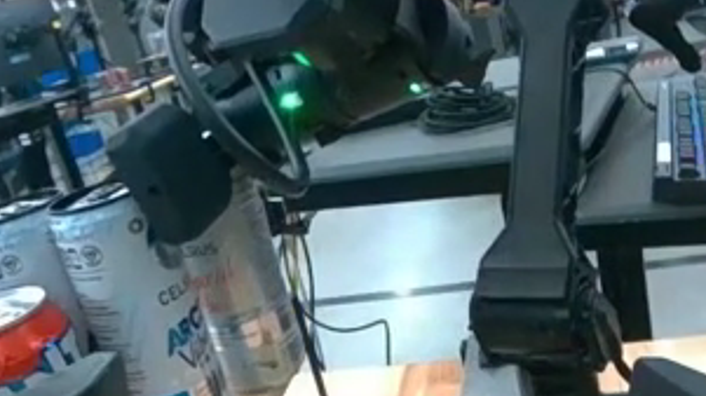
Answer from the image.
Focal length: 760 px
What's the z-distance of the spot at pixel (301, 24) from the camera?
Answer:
The depth is 11.5 inches.
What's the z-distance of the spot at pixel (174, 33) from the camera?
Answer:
The depth is 13.4 inches.
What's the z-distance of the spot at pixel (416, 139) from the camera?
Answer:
The depth is 39.3 inches.
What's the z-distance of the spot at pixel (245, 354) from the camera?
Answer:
The depth is 17.8 inches.
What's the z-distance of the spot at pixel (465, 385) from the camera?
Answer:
The depth is 25.3 inches.
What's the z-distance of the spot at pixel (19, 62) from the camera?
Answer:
The depth is 151.9 inches.
